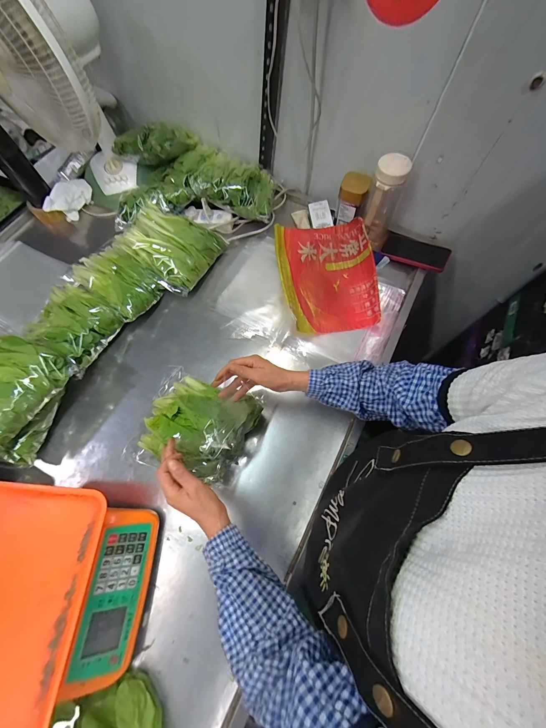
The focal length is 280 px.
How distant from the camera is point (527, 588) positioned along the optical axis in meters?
0.161

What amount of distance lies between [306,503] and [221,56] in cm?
93.9

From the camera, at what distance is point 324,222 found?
699 mm

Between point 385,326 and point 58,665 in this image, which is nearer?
point 58,665

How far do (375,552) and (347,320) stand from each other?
482 millimetres

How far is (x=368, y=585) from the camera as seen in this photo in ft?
0.791

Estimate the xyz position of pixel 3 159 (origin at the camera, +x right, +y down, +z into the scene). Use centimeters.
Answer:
(-61.9, -47.0, 64.2)

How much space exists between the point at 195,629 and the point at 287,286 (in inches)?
25.46

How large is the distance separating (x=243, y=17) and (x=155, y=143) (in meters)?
0.308

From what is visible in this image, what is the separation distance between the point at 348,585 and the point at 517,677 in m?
0.140

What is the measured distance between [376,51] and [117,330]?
765 millimetres

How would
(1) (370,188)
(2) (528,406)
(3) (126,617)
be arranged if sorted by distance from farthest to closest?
1. (1) (370,188)
2. (3) (126,617)
3. (2) (528,406)

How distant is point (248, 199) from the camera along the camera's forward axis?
2.278ft

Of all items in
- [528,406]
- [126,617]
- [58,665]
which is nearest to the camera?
[528,406]

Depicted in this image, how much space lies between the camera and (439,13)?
407 millimetres

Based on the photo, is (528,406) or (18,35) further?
(18,35)

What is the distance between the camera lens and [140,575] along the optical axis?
1.512 ft

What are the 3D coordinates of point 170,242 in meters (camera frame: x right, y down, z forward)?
(-0.237, -0.281, 0.648)

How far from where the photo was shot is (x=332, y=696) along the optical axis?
0.256 metres

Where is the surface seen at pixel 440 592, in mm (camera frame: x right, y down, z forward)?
(117, 161, 196)

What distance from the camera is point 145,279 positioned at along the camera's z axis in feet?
2.107

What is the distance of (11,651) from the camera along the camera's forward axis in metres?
0.368

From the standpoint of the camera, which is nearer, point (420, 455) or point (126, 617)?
point (420, 455)
